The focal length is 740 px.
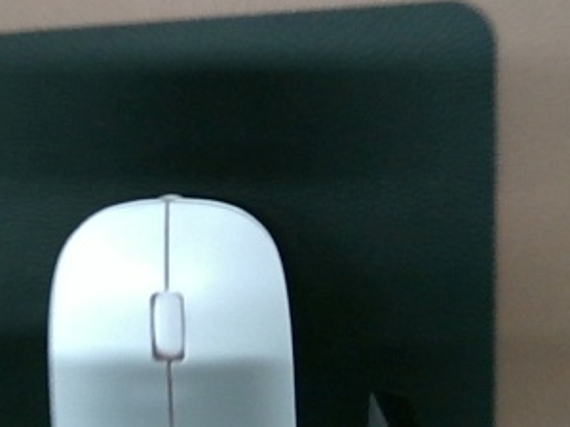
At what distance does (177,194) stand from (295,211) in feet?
0.098

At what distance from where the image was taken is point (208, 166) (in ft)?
0.597

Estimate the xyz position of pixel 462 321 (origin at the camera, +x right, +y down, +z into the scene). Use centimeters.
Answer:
(4.4, 2.7, 19.7)

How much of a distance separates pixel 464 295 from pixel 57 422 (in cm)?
10.6

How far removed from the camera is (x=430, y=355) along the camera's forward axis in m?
0.200

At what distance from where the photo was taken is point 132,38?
0.564 ft

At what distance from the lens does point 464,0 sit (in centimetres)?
17.4

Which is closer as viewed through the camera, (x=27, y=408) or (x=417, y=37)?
(x=417, y=37)

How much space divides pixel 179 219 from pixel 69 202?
0.031 metres

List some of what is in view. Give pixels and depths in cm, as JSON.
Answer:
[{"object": "white mouse", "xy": [171, 389], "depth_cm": 17.7}]

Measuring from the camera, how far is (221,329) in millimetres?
176

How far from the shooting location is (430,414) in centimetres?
20.5

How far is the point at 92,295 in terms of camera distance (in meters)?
0.173

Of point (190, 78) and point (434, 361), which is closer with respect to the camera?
point (190, 78)

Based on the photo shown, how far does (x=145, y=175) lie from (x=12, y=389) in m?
0.071

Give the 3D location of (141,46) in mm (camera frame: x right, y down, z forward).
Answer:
(-35, -40, 173)

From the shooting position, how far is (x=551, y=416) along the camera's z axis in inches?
8.18
